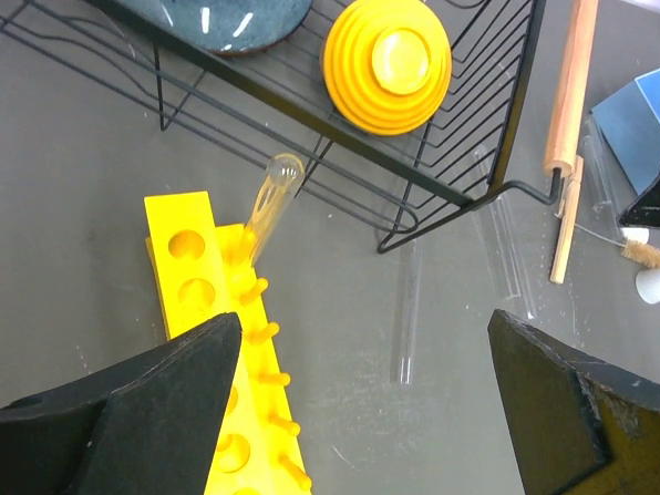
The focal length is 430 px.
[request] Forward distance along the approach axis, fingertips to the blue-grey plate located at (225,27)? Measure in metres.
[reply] Around 0.319 m.
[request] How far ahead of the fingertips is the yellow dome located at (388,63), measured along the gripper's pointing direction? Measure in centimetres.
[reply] Around 28.9 cm.
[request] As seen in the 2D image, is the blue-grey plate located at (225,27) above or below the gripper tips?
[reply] Above.
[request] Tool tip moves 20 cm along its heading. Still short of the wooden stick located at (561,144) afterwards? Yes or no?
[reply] No.
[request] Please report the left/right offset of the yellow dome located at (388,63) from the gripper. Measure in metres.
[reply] Right: 0.020 m.
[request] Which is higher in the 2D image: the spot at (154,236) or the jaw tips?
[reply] The spot at (154,236).
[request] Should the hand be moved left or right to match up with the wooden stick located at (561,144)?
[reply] Right.
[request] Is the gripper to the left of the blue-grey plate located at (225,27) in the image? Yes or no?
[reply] No.
